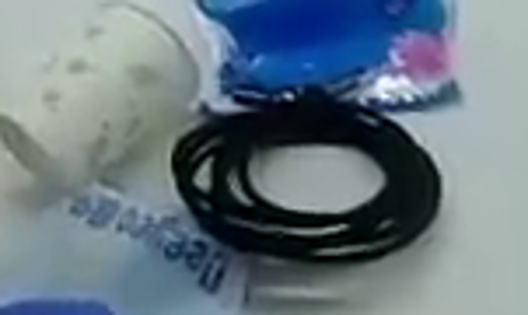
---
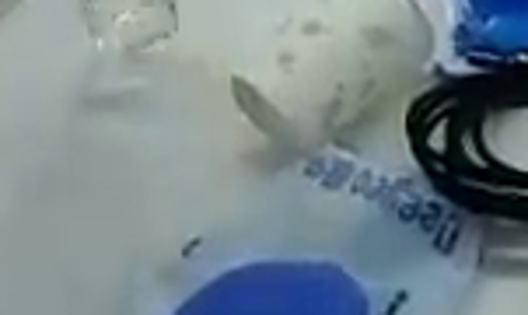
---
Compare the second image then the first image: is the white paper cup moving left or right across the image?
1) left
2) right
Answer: 1
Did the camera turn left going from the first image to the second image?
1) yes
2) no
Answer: 1
